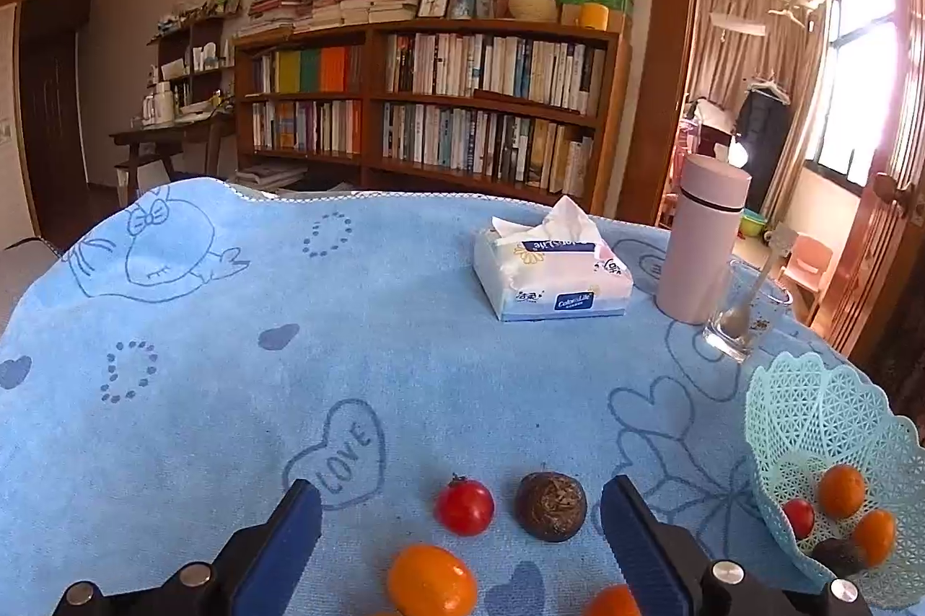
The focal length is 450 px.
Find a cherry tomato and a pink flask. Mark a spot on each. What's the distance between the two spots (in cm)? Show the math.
Cherry tomato: pixel (463, 506), depth ≈ 21.1 cm
Pink flask: pixel (700, 249), depth ≈ 35.2 cm
Difference across the image ≈ 27.7 cm
Depth difference = 35.2 - 21.1 = 14.1 cm
Total distance = sqrt(difference across the image^2 + depth difference^2) = sqrt(27.7^2 + 14.1^2) = 31.1 cm
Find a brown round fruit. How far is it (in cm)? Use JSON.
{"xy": [550, 506], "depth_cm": 21.6}
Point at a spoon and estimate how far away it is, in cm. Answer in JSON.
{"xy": [740, 322], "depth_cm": 35.2}
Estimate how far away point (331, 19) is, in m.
1.176
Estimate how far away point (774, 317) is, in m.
0.325
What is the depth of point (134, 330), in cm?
29.3
